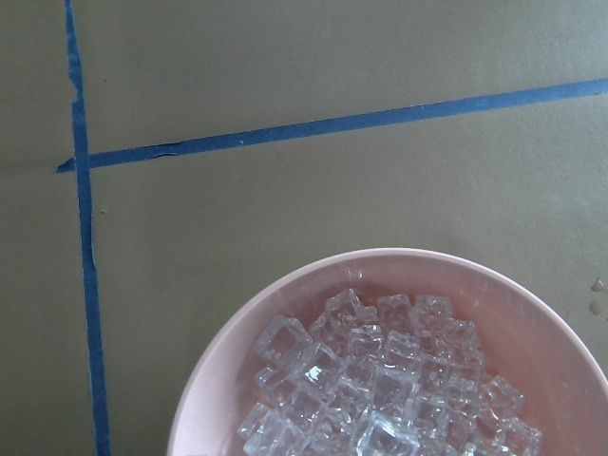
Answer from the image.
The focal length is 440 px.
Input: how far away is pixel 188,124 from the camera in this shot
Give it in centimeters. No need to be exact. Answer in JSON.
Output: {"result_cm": 31}
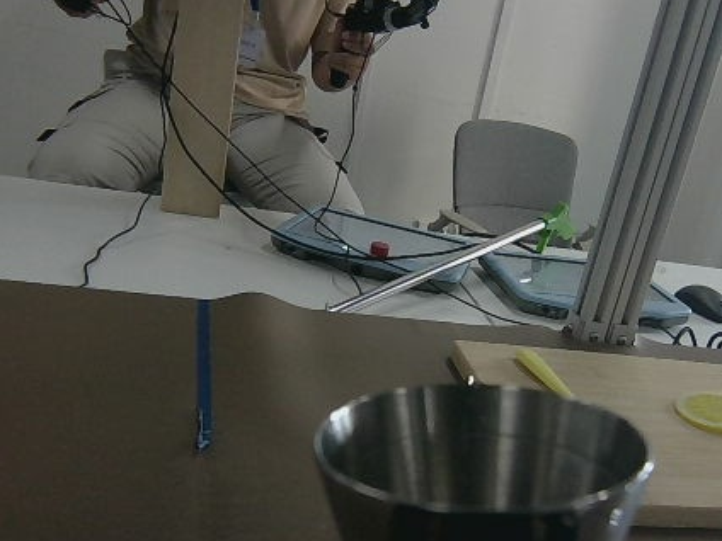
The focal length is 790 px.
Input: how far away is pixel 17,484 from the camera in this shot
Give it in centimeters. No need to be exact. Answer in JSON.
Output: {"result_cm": 44}
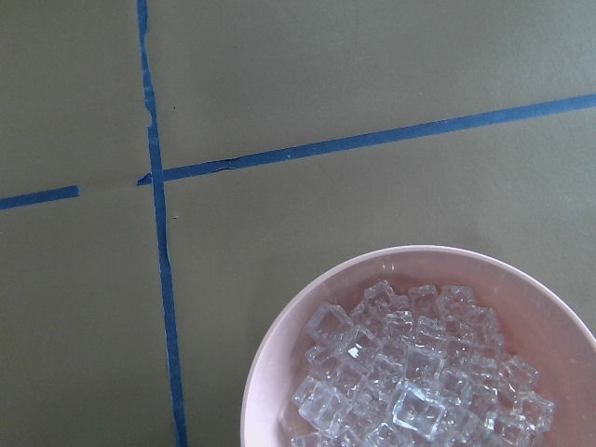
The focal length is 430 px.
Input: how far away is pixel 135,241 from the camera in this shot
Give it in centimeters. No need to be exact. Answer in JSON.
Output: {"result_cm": 37}
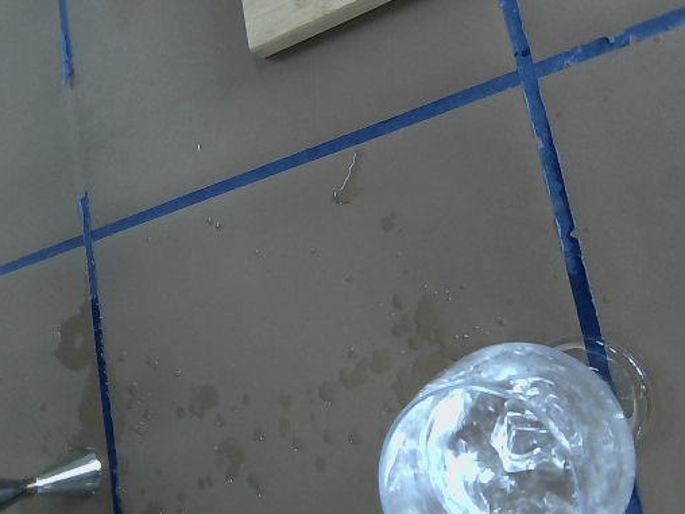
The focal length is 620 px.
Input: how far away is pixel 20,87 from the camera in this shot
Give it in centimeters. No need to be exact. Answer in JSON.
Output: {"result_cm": 63}
